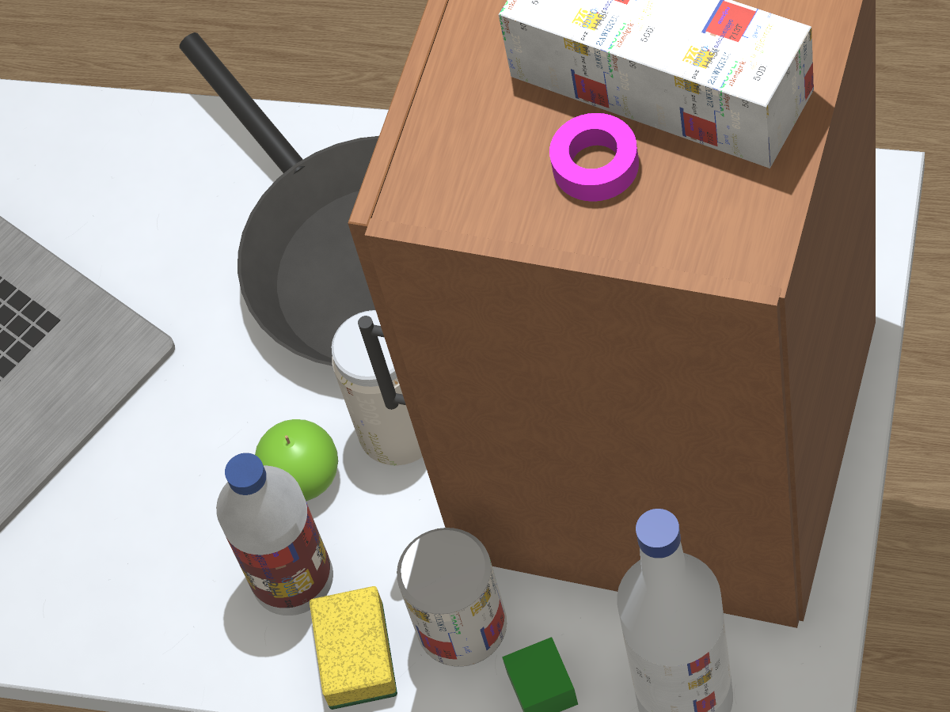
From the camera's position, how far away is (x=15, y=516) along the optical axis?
86.94 inches

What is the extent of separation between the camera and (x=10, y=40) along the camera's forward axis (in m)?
3.455

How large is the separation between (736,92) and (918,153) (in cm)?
67.2

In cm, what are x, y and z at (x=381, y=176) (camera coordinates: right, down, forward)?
(-6.3, -12.0, 173.1)

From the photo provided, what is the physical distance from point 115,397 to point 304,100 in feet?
3.800

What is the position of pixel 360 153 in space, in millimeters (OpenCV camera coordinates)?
(-102, -181, 2312)

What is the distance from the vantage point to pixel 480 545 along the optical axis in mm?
2016

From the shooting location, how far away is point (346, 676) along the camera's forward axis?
205.8 cm

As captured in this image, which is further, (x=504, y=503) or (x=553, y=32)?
(x=504, y=503)

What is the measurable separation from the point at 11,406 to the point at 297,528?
14.17 inches

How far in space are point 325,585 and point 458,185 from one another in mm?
517

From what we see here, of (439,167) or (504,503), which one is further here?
(504,503)

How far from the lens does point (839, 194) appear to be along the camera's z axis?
1.815 m

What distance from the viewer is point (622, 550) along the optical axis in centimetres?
202.7

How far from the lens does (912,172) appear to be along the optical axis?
2266 millimetres

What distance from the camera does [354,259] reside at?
90.25 inches

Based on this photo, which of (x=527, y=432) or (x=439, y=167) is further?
(x=527, y=432)
